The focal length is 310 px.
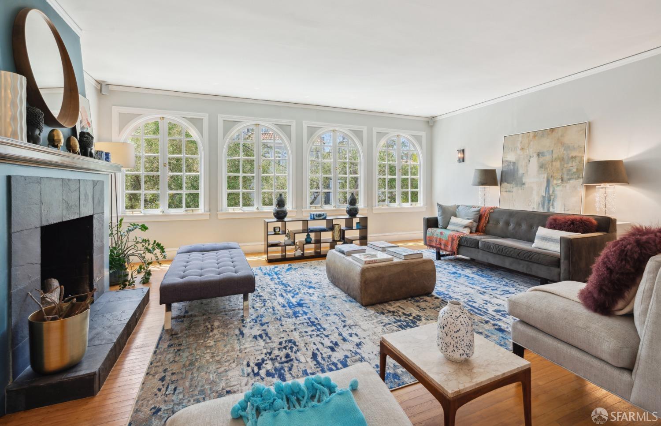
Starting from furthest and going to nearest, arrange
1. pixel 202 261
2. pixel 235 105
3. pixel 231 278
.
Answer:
pixel 235 105 → pixel 202 261 → pixel 231 278

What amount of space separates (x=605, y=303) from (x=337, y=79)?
13.0ft

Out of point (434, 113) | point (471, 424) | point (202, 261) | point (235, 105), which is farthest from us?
point (434, 113)

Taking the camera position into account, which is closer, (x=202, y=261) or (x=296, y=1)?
(x=296, y=1)

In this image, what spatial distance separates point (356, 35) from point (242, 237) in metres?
3.64

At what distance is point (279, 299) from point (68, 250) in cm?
190

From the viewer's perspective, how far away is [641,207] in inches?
144

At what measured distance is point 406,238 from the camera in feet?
21.8

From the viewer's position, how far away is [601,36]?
3.18 metres

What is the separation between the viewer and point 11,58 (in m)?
2.01

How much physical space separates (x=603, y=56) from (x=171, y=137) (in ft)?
19.9

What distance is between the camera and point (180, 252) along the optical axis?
3.50 m

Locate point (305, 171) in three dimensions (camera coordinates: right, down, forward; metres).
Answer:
(-0.48, -0.78, 5.79)

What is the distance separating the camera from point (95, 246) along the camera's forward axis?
276 centimetres

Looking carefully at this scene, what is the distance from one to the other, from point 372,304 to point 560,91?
423 cm

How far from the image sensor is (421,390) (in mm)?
1716

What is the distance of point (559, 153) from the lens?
442 centimetres

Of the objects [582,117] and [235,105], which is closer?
[582,117]

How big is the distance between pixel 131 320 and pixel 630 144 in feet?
18.6

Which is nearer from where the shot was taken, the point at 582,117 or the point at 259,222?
the point at 582,117

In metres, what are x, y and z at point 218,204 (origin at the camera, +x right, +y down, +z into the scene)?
(-1.91, -0.15, 5.20)

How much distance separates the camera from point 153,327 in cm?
253

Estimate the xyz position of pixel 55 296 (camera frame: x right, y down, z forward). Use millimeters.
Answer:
(-1838, 559, 2043)
